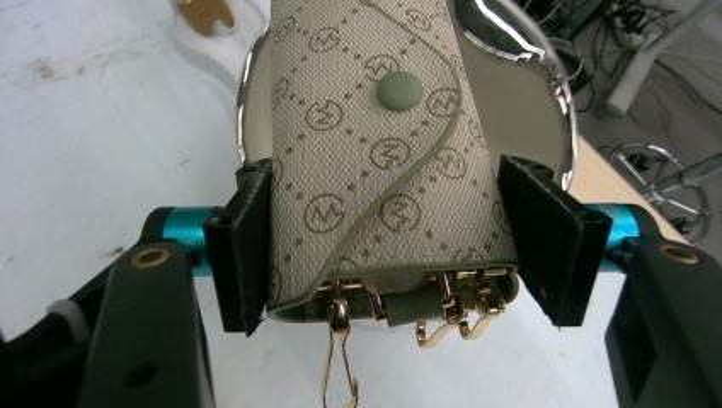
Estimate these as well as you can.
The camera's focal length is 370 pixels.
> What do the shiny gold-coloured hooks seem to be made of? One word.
Metal
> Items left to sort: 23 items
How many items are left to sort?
There are 23 items left to sort.
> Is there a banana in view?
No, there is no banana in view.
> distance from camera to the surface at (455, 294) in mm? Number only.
84
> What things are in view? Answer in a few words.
Patterned key case, gripper jaws, shiny-rimmed object, table, cables
